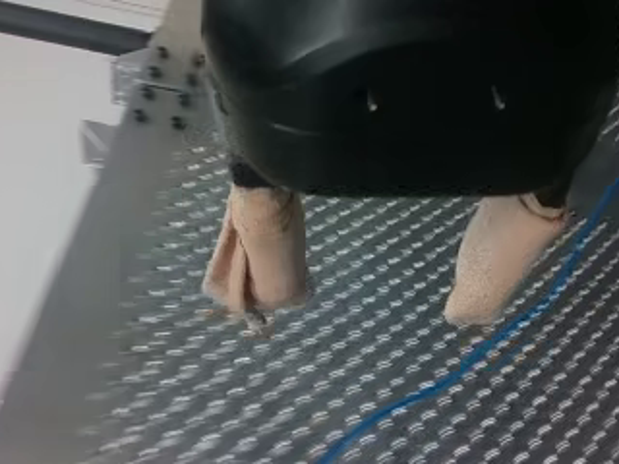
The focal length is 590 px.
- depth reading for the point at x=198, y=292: 393 millimetres.
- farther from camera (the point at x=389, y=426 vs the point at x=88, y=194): The point at x=88, y=194.
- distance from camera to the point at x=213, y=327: 376 millimetres.
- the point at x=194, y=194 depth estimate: 450 millimetres.
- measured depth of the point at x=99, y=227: 414 millimetres.
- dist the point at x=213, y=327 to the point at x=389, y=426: 126 millimetres.
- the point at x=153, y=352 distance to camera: 358 millimetres.
